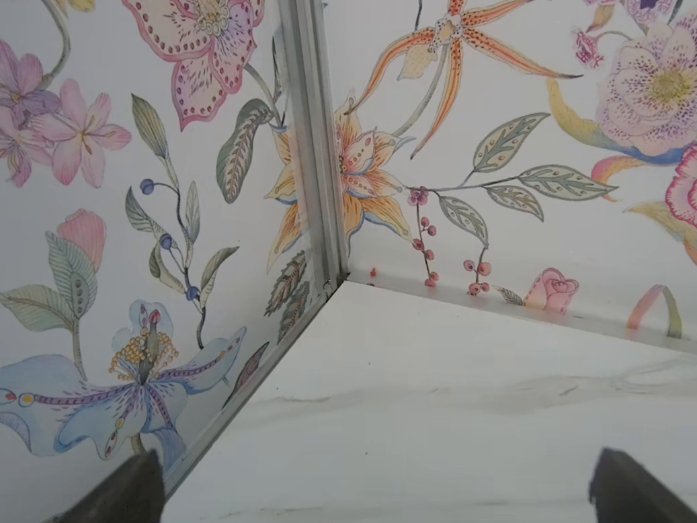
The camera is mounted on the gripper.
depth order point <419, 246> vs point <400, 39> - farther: Point <419, 246>
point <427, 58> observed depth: 17.6 inches
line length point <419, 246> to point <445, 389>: 7.5 inches
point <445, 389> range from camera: 16.4 inches
